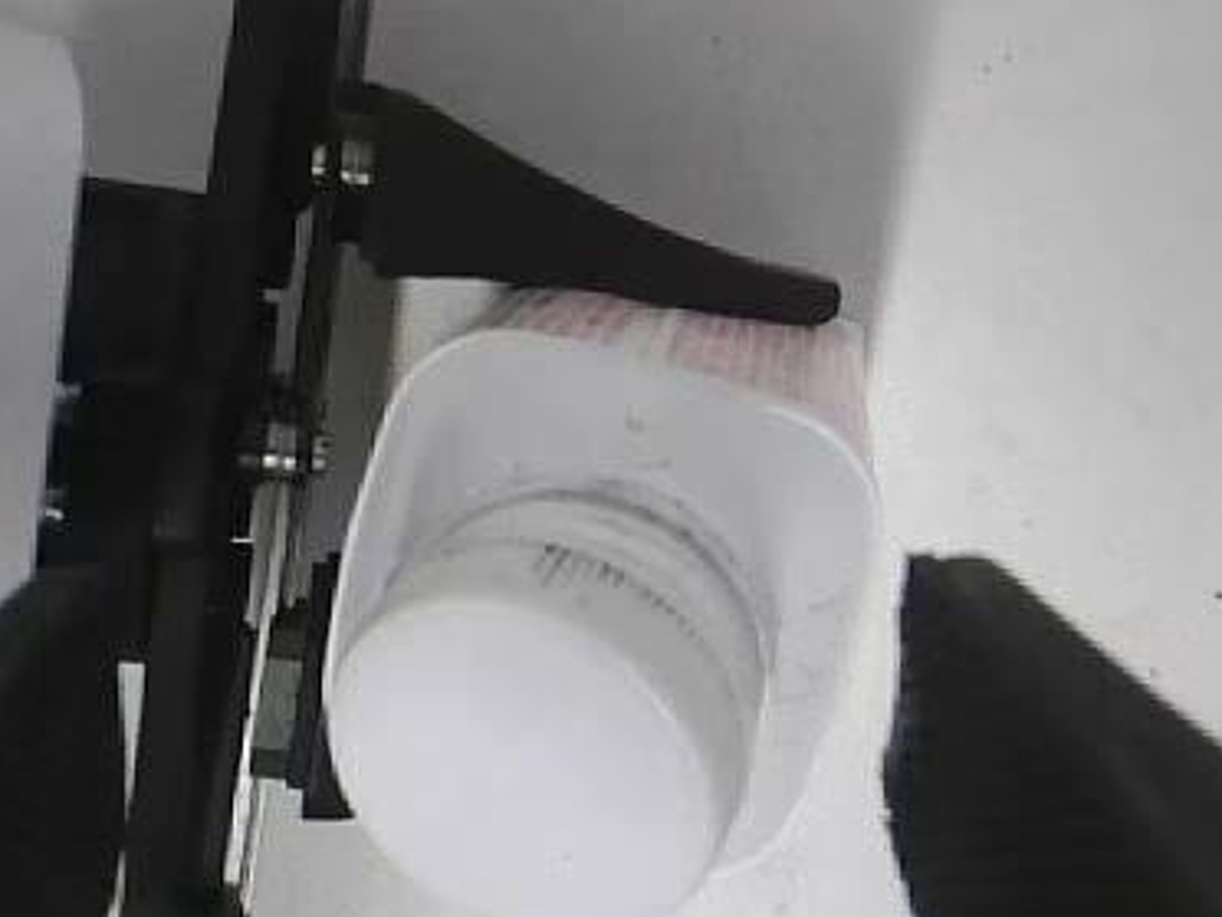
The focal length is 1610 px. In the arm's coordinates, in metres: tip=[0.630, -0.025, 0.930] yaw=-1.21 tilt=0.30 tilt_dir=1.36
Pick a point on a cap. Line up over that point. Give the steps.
Cap: pixel (550, 754)
Spot straight below the gripper: (579, 555)
Offset right in the picture ~ -0.001 m
Offset up in the picture ~ -0.017 m
Picture right, in the arm's axes = (cos(yaw), sin(yaw)) = (cos(-1.21), sin(-1.21)) = (0.353, -0.936)
Picture up, in the arm's axes = (-sin(yaw), cos(yaw)) = (0.936, 0.353)
Move = offset right * picture right + offset up * picture up = -0.001 * (0.353, -0.936) + (-0.017) * (0.936, 0.353) = (-0.016, -0.005) m
New position = tip + move = (0.630, -0.025) + (-0.016, -0.005) = (0.614, -0.030) m
Length of the move = sqrt((-0.016)**2 + (-0.005)**2) = 0.017 m
Lined up to begin with (within 0.02 m)? 0.017 < 0.02, so yes
